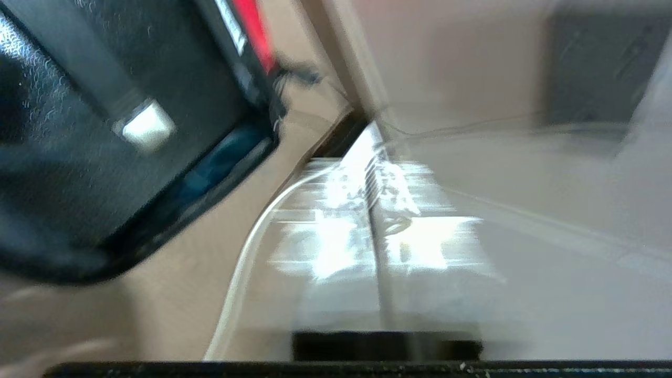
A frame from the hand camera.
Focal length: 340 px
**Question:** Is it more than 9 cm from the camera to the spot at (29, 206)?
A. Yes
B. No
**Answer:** A

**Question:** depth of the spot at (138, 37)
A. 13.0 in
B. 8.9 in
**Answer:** B

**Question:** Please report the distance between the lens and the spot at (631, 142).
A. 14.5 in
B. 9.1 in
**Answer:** A

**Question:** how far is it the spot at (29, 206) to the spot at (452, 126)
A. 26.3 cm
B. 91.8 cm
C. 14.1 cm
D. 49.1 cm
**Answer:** D

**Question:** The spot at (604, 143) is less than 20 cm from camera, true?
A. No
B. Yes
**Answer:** A

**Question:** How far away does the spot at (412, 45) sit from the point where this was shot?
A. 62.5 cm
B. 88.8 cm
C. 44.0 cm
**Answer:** C

